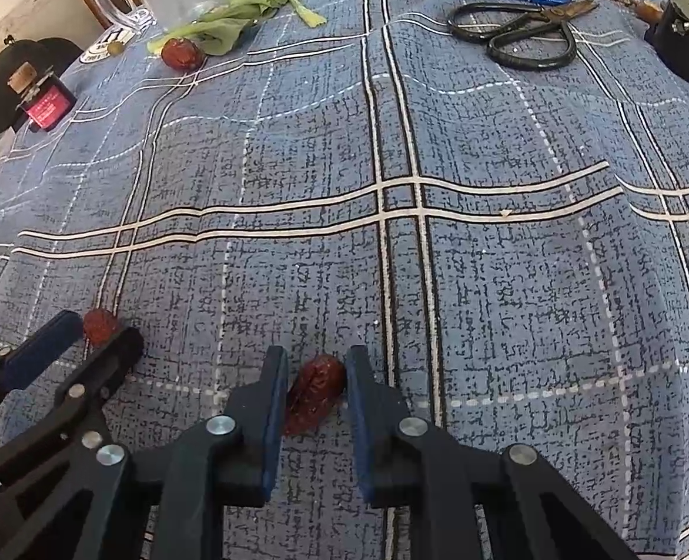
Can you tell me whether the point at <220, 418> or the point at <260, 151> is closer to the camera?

the point at <220, 418>

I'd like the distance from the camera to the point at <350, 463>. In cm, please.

11.4 cm

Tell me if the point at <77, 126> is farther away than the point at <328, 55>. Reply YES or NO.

YES

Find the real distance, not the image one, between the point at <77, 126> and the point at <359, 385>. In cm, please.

37.1 cm

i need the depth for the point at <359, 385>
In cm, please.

9.9 cm

